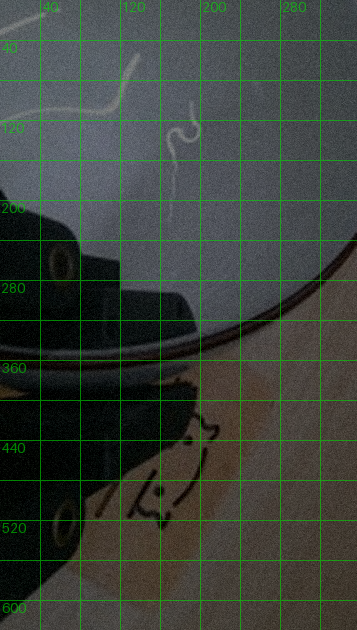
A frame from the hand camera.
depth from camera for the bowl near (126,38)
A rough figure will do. 18 centimeters
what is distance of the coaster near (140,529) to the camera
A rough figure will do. 29 centimeters
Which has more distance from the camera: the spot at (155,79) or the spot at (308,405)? The spot at (308,405)
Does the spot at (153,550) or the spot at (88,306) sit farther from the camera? The spot at (153,550)
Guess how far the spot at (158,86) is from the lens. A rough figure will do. 18 centimeters
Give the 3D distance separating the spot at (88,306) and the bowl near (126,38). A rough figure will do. 13 centimeters
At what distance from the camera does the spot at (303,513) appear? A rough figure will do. 33 centimeters
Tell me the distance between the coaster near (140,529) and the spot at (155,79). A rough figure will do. 22 centimeters
